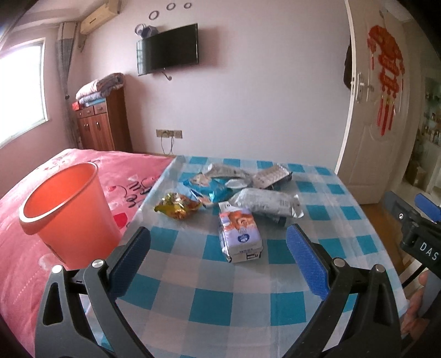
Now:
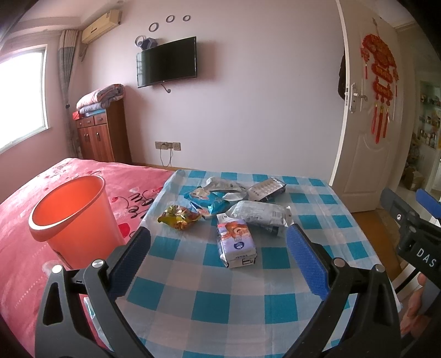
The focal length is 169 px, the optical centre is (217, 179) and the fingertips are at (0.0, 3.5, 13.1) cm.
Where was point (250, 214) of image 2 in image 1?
[255, 203]
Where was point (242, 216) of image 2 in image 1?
[247, 205]
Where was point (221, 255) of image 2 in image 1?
[223, 248]
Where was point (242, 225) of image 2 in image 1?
[246, 215]
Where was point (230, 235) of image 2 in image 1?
[234, 227]
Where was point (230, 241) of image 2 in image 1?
[233, 232]
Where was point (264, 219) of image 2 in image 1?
[271, 209]
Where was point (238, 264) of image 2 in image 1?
[242, 259]
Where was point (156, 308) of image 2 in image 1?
[151, 307]
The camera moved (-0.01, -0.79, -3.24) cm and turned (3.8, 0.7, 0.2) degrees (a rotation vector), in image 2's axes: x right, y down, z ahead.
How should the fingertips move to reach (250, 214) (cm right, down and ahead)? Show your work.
Match in image 1: (255, 203)
Lens distortion: small
With the camera's turn undone = (255, 203) rotated by (-3.8, -0.7, -0.2) degrees = (253, 214)
Disparity in x = 253 − 250 = 3 px, too small to triangulate
Depth ≈ 33.0 cm
Right of the camera ≈ 6.4 cm
Down from the camera ≈ 7.0 cm
From the fingertips = (right, down, depth) − fingertips = (6.4, 7.0, 33.0) − (0.0, 3.5, 13.1) = (6.4, 3.5, 19.9) cm
If I closed now, would that point be between the fingertips? no
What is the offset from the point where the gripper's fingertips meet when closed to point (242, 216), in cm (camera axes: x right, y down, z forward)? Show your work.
Match in image 1: (247, 205)
Lens distortion: small
With the camera's turn undone = (247, 205) rotated by (-3.8, -0.7, -0.2) degrees = (245, 216)
Disparity in x = 245 − 242 = 3 px, too small to triangulate
Depth ≈ 32.9 cm
Right of the camera ≈ 5.0 cm
Down from the camera ≈ 7.4 cm
From the fingertips = (right, down, depth) − fingertips = (5.0, 7.4, 32.9) − (0.0, 3.5, 13.1) = (5.0, 3.9, 19.8) cm
If I closed now, would that point be between the fingertips? no
